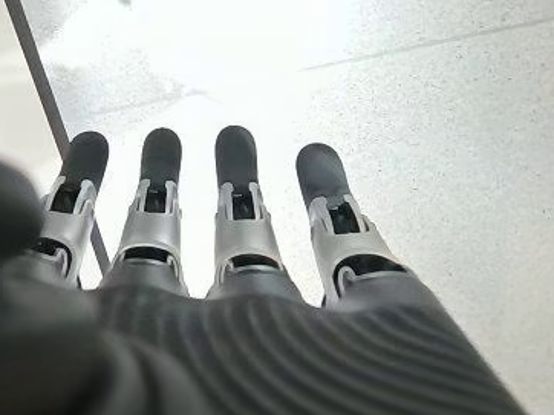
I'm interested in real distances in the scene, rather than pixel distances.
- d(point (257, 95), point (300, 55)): 0.064 metres
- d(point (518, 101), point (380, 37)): 0.184 metres
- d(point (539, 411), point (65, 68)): 0.871 metres
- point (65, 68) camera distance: 0.459 metres
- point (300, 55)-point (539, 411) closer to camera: Point (300, 55)
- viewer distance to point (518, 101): 0.595 metres
